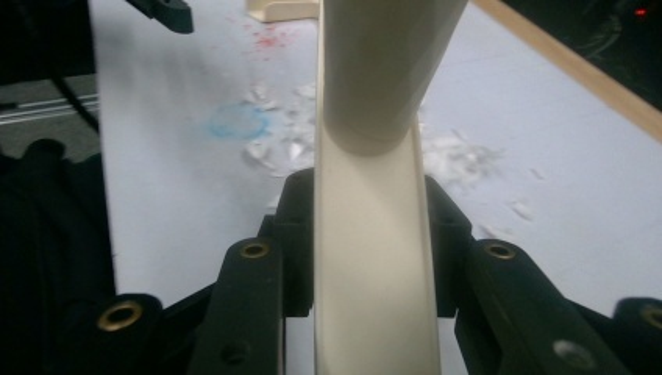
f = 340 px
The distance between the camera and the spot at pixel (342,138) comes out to 9.0 cm.
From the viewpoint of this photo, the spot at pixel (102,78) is 30.7 cm away.
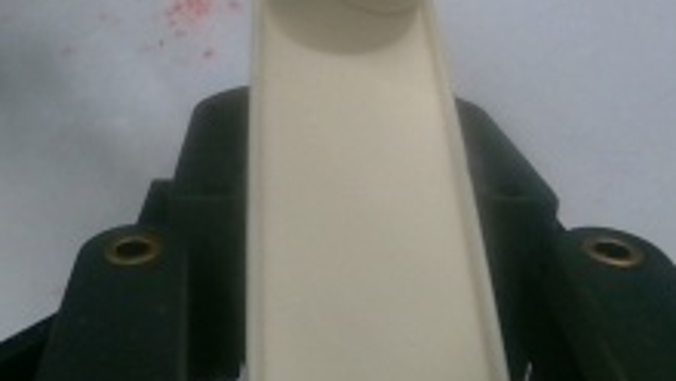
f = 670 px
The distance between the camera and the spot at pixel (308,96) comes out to 8.9 cm.
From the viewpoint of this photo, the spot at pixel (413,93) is 9.0 cm away.
